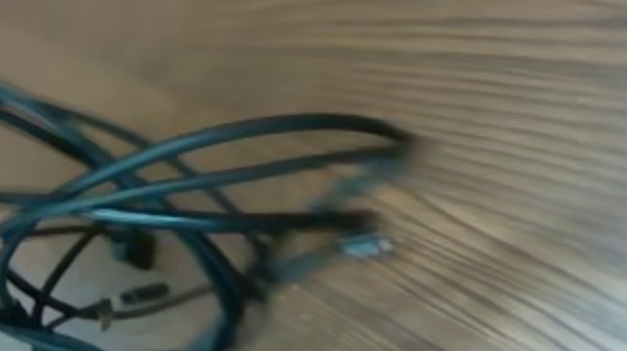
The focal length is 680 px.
How far is pixel (x=199, y=88) from me, looking through this camera in cm? Roughly is fine. -> 52cm
How far is pixel (x=406, y=113) from me, looking through this camera in cm? Roughly is fine. -> 41cm
How far is pixel (x=157, y=57) from me, looking through this camera in cm? Roughly is fine. -> 56cm
How far is pixel (x=193, y=120) from me, looking through this camera in cm? Roughly is fine. -> 52cm
How far is pixel (x=550, y=289) from me, looking through this camera in cm? Roughly is fine. -> 33cm
